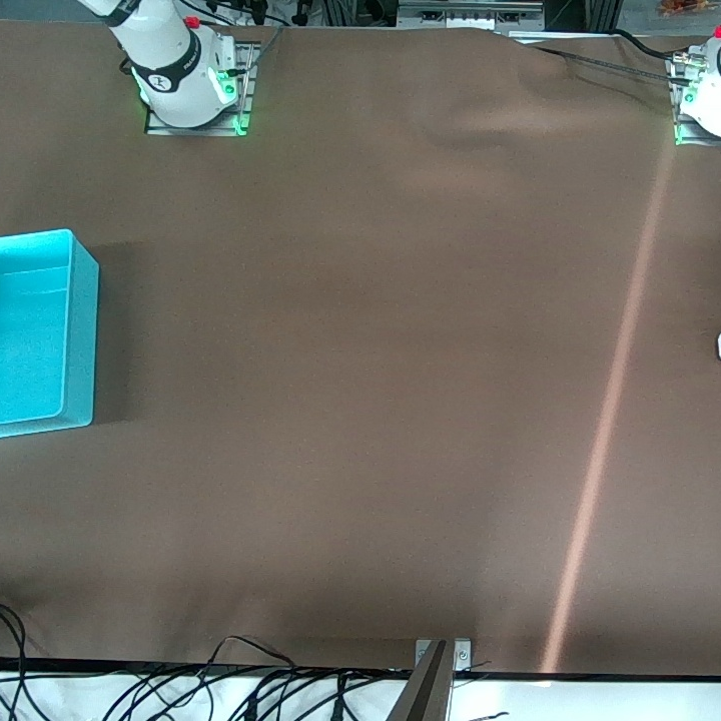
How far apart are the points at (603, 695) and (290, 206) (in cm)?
96.0
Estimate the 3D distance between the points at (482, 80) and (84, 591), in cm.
111.5
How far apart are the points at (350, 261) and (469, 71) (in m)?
0.459
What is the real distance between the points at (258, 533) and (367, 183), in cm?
64.6
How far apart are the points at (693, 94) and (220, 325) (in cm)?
98.0
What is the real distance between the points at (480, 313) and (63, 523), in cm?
74.3
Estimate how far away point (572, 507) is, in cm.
103.0
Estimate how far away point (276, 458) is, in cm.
105.1
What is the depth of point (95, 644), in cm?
96.5
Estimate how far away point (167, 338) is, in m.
1.118
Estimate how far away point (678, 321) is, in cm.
112.4
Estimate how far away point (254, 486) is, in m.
1.036
